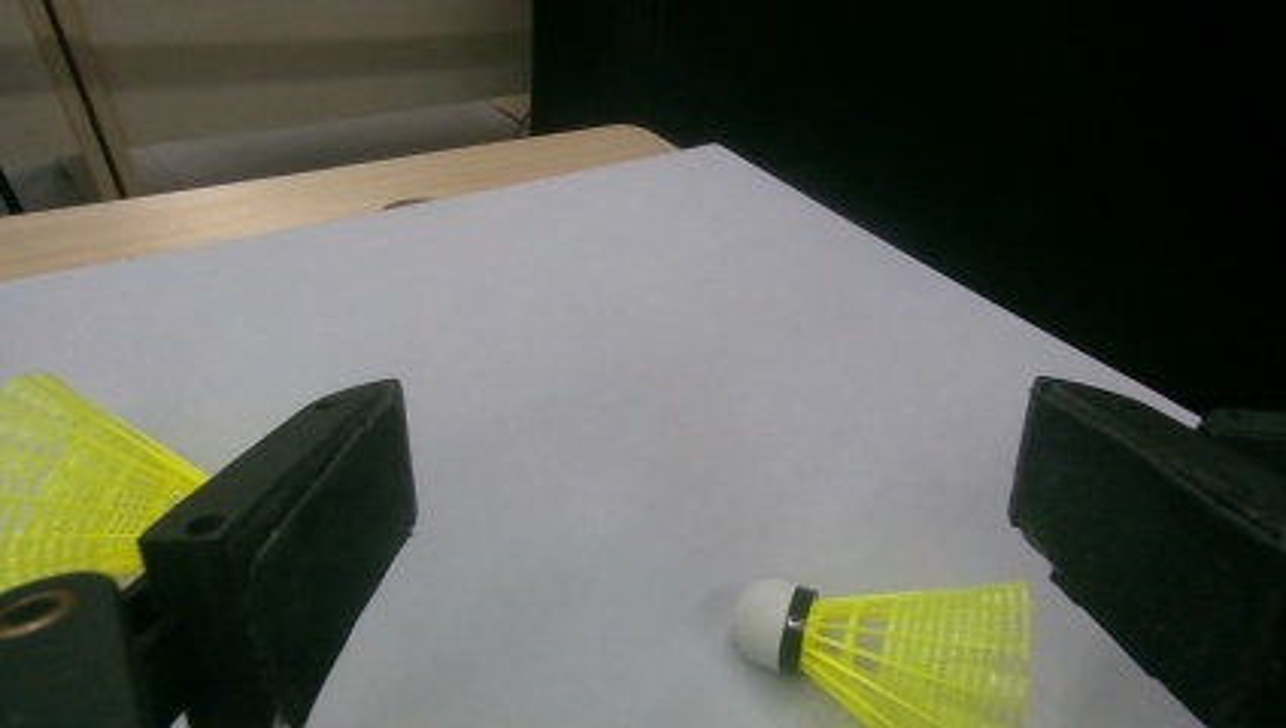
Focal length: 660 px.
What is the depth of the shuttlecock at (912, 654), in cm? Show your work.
True span: about 7.8 cm
Opposite edges: (744, 652), (1026, 656)
Span in the image = sqrt((1026 - 744)^2 + (656 - 652)^2) = 282 px
Distance from the camera = focal length * true span / span in the image = 660 * 7.8 / 282 = 18.3 cm
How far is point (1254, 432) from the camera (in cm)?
17.9
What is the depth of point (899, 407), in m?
0.32
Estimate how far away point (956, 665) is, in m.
0.17
